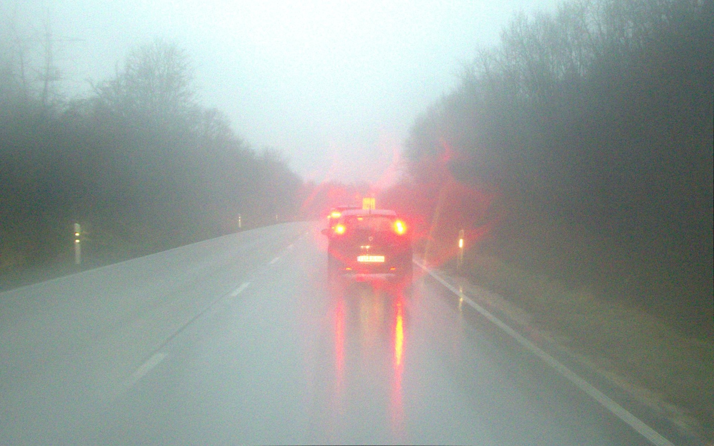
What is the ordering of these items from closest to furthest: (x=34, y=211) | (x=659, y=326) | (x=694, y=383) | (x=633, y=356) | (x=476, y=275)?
(x=694, y=383) → (x=633, y=356) → (x=659, y=326) → (x=476, y=275) → (x=34, y=211)

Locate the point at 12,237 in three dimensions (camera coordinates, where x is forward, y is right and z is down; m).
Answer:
(35.67, -9.58, 0.52)

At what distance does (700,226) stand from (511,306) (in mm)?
5607

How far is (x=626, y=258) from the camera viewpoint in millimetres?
33897

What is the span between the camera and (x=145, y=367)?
11.8 metres

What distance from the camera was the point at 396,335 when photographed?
77.6 ft

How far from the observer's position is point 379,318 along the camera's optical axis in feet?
78.2

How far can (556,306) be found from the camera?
1869 cm

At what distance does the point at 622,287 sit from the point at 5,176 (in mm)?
18366

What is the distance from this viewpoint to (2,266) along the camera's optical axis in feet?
102

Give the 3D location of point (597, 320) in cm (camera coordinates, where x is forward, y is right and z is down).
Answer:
(1641, 313, 131)

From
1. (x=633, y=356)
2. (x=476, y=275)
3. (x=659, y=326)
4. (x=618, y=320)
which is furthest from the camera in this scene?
(x=476, y=275)

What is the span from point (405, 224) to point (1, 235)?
16.1 meters

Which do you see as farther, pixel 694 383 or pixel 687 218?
pixel 687 218

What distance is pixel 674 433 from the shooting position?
921 cm

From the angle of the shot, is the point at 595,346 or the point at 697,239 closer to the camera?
the point at 595,346

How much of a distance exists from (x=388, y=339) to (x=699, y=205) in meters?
6.50

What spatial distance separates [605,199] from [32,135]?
59.8 feet

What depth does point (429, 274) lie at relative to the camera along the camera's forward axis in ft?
78.0

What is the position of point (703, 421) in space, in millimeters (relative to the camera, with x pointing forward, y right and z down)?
(9360, 2566, 1484)

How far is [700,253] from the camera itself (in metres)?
24.0

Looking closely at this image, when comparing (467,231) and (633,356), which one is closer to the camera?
(633,356)

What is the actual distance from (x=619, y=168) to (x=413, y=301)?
8971 mm
